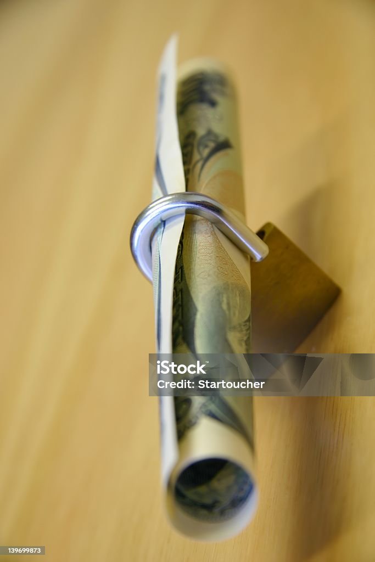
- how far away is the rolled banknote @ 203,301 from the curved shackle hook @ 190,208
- around 0.014 meters
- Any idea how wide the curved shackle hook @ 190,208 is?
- around 0.017 meters
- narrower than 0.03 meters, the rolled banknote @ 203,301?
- yes
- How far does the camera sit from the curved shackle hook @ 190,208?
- around 0.125 meters
